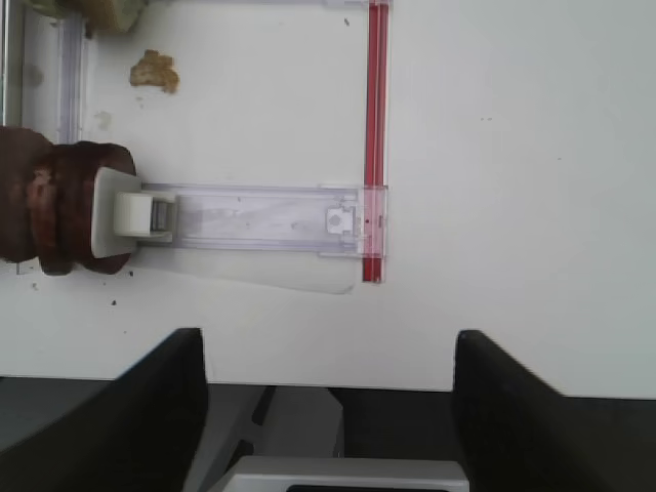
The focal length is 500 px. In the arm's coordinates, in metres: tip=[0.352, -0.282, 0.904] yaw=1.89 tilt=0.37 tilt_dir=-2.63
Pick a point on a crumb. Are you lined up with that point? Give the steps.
Crumb: at (154, 71)
Spot straight below the gripper: (348, 287)
Error right in the picture: about -0.106 m
Error up in the picture: about 0.114 m
Picture right, in the arm's axes = (cos(yaw), sin(yaw)) = (cos(1.89), sin(1.89)) = (-0.314, 0.949)
Picture up, in the arm's axes = (-sin(yaw), cos(yaw)) = (-0.949, -0.314)
Move = error right * picture right + error up * picture up = -0.106 * (-0.314, 0.949) + 0.114 * (-0.949, -0.314) = (-0.075, -0.136) m
New position = tip + move = (0.352, -0.282) + (-0.075, -0.136) = (0.277, -0.418) m
Distance to move = sqrt((-0.075)^2 + (-0.136)^2) = 0.155 m
Lined up (within 0.02 m)? 0.155 >= 0.02, so no
